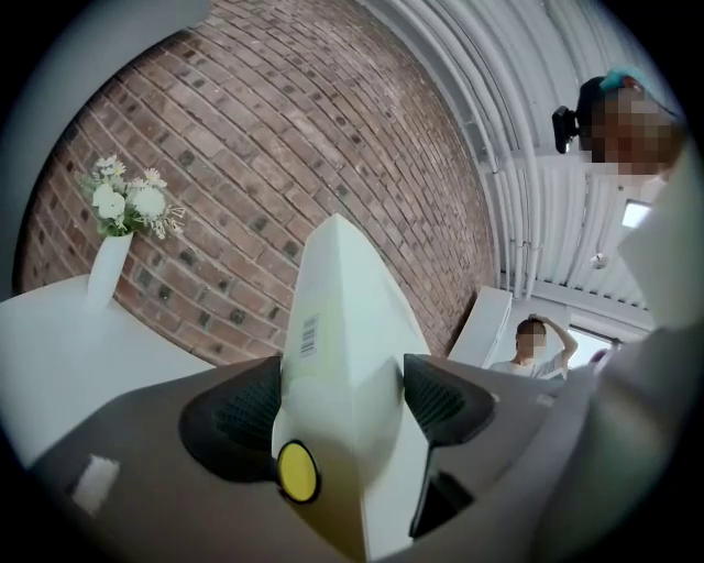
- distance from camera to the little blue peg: Not found
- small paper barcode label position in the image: (x=308, y=334)
